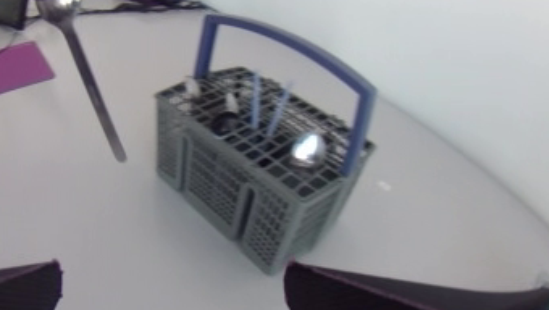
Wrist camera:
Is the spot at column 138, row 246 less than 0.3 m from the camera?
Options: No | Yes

No

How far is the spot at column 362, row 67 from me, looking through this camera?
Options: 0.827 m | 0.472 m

0.827 m

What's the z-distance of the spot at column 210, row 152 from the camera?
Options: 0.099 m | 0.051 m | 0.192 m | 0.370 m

0.370 m

